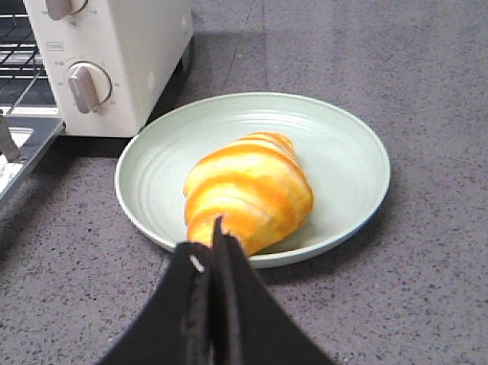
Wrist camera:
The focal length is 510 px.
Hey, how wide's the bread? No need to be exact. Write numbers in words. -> Seventy-seven millimetres.
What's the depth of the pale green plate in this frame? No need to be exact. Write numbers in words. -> Three hundred ninety-seven millimetres.
